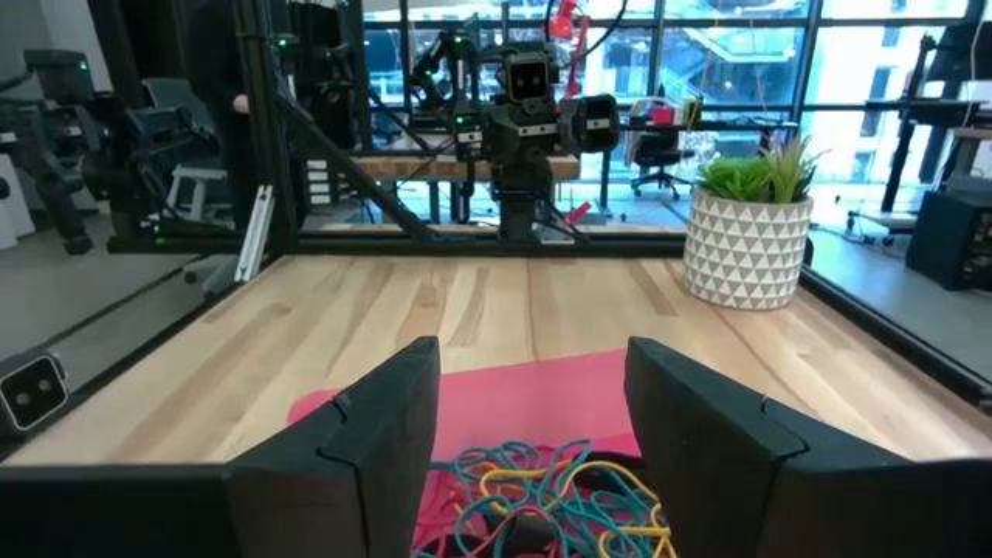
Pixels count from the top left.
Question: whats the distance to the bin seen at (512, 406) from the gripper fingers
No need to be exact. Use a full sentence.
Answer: The bin seen at (512, 406) is located 26 cm from the end effector's fingertips.

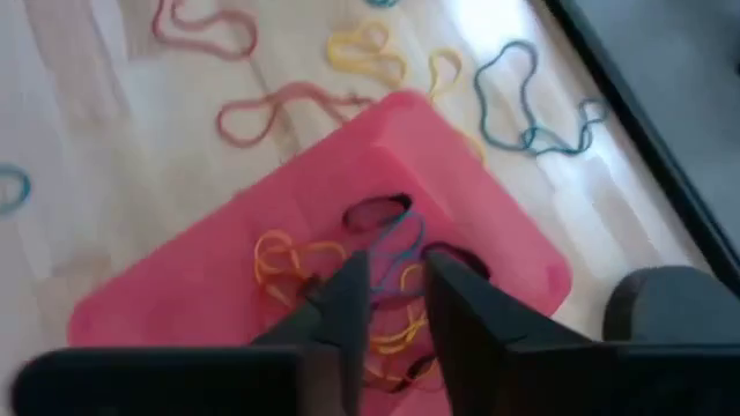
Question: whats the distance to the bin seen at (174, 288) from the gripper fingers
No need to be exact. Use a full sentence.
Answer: The bin seen at (174, 288) is located 21 cm from the end effector's fingertips.

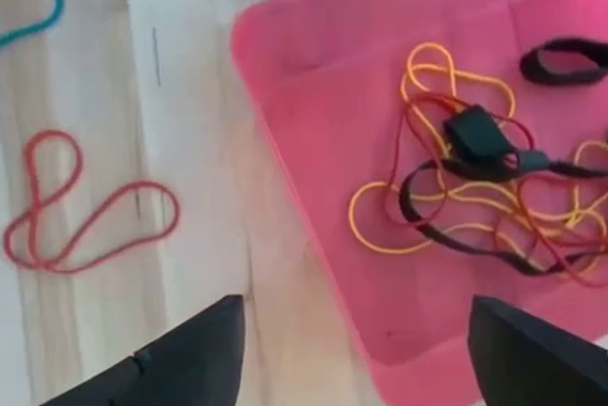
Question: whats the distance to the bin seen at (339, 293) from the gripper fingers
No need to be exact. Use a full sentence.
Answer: The bin seen at (339, 293) is located 15 cm from the end effector's fingertips.

